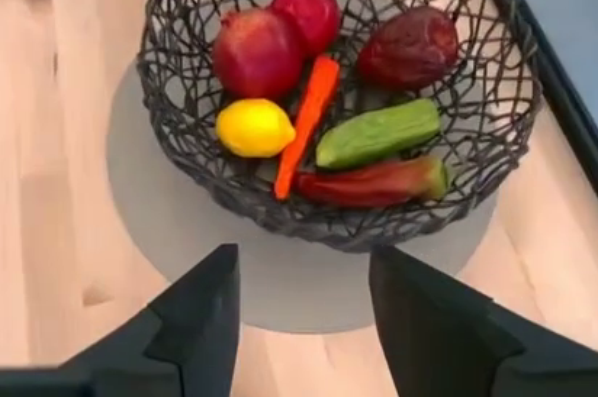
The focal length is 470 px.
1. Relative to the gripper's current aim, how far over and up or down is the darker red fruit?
Adjust 11.4 cm to the right and 2.6 cm up.
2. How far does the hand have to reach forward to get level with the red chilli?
Around 26.7 cm forward.
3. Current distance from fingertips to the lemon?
29.4 cm in a straight line.
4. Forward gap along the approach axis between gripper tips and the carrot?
Something like 31.4 cm.
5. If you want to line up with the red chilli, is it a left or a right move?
Right, judging by the image.
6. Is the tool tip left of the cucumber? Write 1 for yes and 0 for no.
1
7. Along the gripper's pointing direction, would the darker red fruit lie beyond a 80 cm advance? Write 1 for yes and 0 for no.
0
